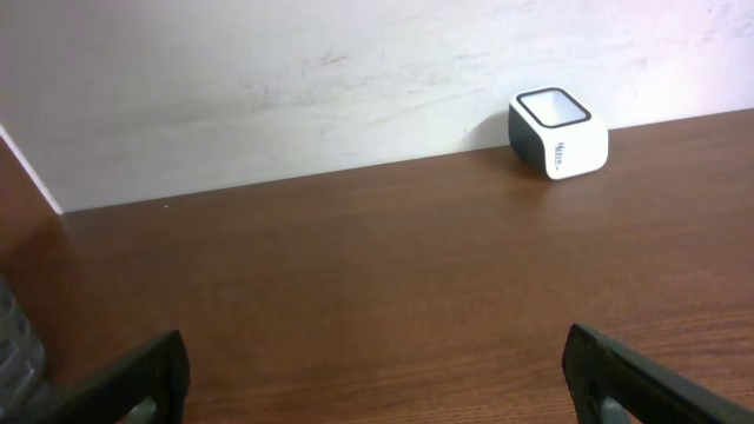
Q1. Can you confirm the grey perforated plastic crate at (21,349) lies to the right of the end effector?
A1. No

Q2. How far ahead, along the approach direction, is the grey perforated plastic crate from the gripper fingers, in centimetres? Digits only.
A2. 16.6

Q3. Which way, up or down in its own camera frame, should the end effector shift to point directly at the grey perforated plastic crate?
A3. down

